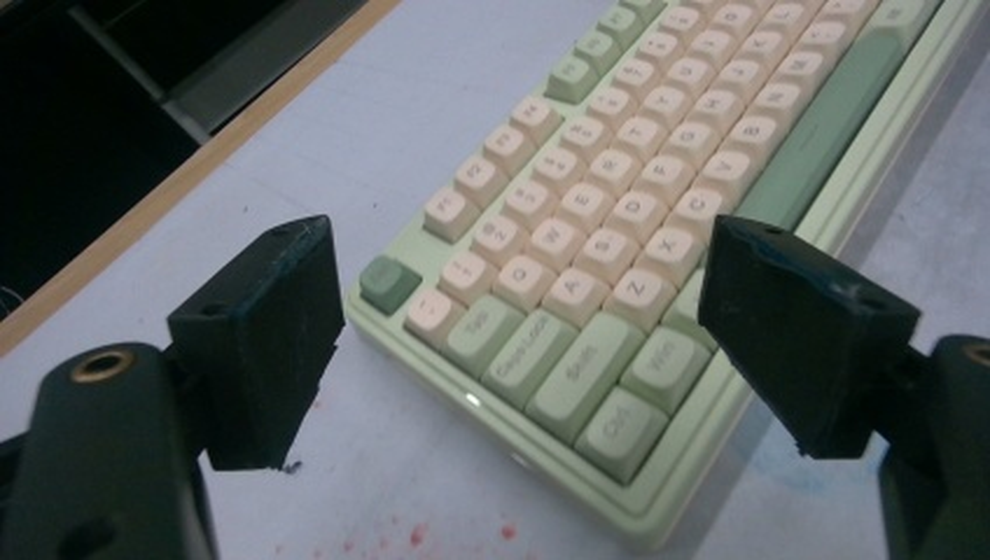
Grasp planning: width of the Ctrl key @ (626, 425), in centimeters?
Around 1.7 cm across.
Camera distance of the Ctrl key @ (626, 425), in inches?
5.5 in.
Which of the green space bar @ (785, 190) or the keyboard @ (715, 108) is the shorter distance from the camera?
The green space bar is the nearer one.
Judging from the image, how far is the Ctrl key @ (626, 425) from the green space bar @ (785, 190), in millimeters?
It comes to 93 mm.
